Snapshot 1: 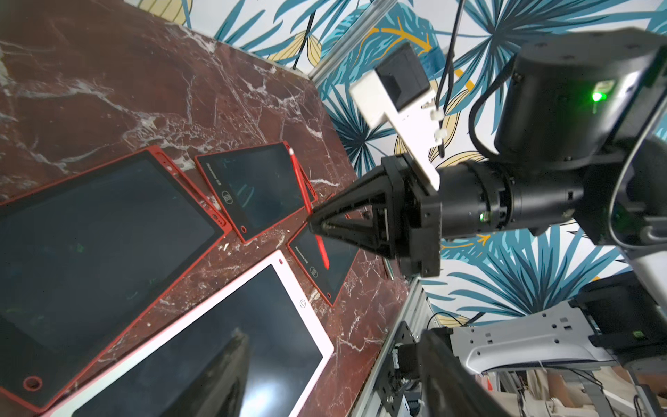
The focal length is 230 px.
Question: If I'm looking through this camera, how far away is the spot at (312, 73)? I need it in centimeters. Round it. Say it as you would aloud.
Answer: eighty centimetres

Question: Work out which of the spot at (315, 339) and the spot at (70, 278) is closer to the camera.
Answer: the spot at (70, 278)

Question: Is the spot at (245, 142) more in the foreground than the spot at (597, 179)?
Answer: no

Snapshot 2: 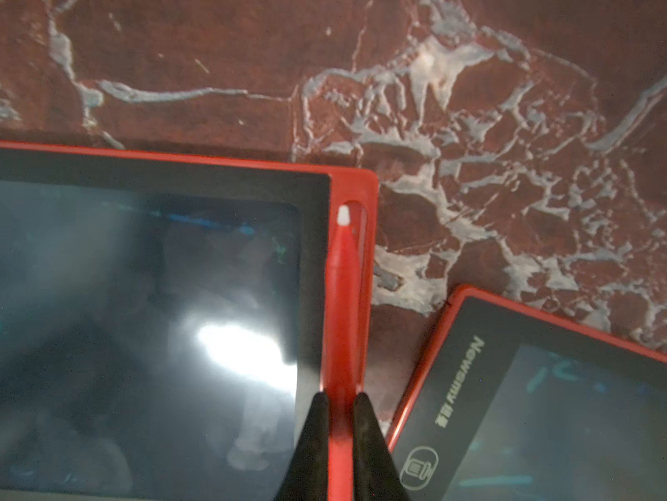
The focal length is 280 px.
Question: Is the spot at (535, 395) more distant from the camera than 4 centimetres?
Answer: yes

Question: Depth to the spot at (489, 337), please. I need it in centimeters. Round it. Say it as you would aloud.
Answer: ten centimetres

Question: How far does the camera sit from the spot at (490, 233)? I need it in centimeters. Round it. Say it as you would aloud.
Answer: ten centimetres

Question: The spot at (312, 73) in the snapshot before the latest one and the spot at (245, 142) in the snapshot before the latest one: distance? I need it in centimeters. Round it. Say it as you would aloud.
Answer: forty-nine centimetres

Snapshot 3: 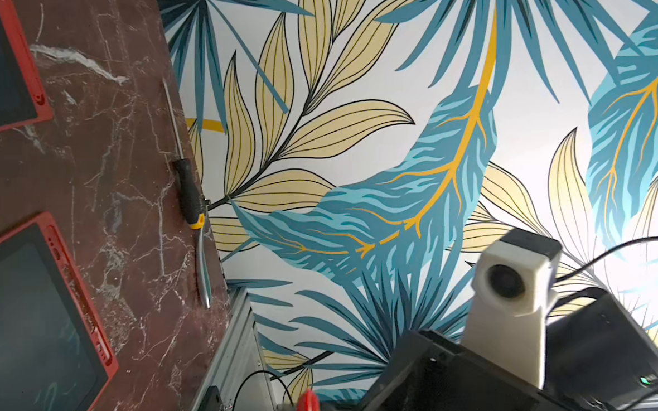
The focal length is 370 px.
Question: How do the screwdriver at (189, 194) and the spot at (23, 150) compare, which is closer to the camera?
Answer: the spot at (23, 150)

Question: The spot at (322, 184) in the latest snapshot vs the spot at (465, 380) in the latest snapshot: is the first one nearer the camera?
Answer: no

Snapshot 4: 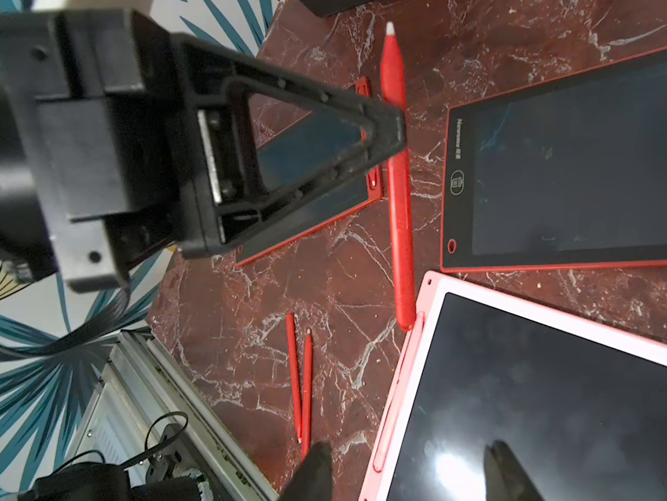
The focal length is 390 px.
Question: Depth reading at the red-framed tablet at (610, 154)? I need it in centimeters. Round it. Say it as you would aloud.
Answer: twenty-four centimetres

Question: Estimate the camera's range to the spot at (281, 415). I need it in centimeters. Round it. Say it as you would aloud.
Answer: forty-one centimetres

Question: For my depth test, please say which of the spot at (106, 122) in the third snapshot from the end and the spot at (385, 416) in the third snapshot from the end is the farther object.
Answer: the spot at (385, 416) in the third snapshot from the end

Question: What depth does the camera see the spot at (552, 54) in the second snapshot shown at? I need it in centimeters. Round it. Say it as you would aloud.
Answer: eight centimetres

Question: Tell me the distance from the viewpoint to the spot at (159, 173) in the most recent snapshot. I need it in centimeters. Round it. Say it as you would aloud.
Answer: twelve centimetres

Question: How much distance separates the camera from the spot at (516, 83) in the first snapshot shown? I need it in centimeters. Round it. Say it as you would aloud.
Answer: fifteen centimetres

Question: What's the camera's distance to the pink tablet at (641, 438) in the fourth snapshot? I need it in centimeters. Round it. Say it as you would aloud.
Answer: twenty centimetres

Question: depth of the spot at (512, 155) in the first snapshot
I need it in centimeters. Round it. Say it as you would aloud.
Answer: sixteen centimetres

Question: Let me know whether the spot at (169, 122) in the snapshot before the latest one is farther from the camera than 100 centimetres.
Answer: no

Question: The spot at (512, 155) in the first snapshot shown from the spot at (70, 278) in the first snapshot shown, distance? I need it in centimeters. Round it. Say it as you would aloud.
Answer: thirty-eight centimetres

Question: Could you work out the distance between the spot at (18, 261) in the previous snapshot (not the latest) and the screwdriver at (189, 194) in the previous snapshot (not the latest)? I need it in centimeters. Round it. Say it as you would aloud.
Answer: twenty-five centimetres

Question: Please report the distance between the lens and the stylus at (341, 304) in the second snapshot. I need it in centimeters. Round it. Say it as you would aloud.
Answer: nine centimetres

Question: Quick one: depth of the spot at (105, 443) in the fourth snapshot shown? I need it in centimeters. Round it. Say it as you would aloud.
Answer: sixty-one centimetres

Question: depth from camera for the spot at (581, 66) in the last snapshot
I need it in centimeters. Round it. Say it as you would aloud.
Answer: twenty-seven centimetres

